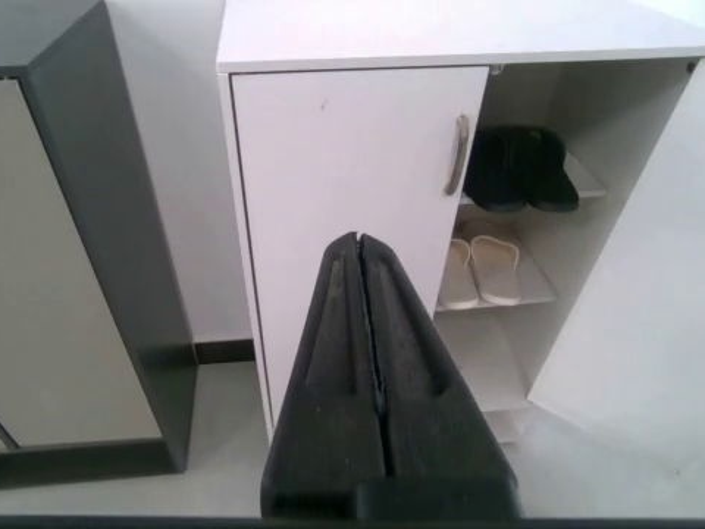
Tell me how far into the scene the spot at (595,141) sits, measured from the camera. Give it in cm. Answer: roughly 73.8 cm
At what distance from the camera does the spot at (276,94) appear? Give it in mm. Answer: roughly 464 mm
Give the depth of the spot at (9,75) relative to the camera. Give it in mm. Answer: roughly 416 mm
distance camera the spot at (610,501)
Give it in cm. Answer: roughly 100.3 cm
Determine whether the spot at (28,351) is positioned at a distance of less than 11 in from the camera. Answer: nope
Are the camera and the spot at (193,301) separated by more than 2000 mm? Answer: nope
